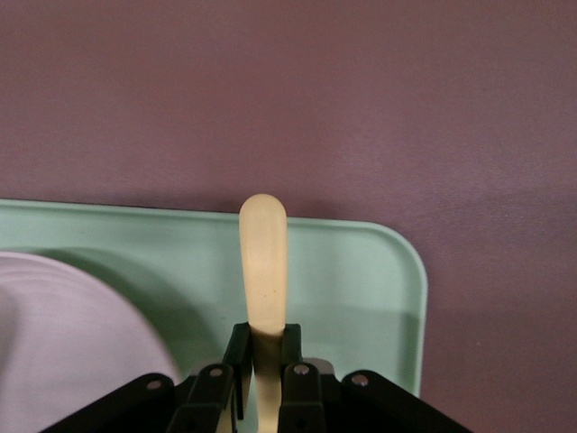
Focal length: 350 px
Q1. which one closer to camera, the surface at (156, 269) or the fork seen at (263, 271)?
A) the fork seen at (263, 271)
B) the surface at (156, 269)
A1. A

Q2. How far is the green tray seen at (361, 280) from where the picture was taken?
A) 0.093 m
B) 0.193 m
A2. B

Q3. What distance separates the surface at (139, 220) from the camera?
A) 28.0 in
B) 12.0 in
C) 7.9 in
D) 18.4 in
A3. C

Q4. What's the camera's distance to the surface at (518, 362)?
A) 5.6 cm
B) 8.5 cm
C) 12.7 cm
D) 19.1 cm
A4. D

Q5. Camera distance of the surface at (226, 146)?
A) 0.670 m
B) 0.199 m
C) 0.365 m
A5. B

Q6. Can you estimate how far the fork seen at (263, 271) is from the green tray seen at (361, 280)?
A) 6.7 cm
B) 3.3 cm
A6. A

